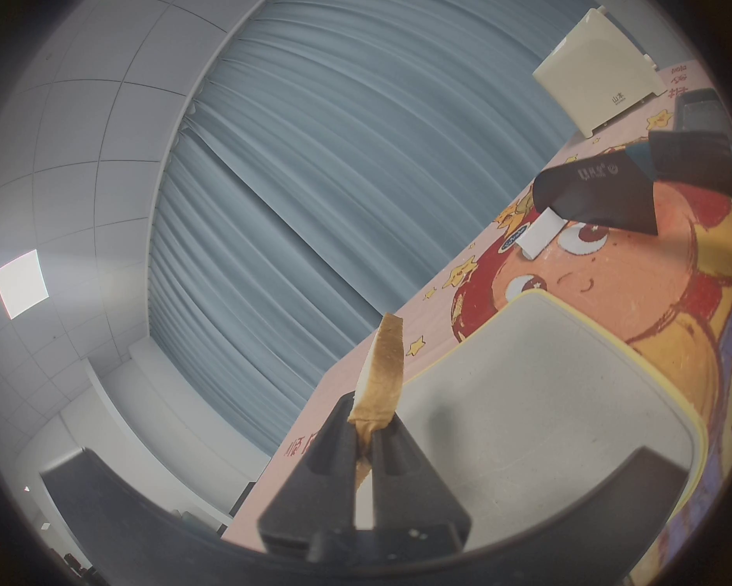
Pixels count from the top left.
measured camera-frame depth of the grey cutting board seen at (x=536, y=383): 9.2cm
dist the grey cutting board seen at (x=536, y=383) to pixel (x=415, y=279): 88.2cm
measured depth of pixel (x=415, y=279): 95.5cm
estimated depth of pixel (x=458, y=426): 11.7cm
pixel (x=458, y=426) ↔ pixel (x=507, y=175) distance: 101.5cm
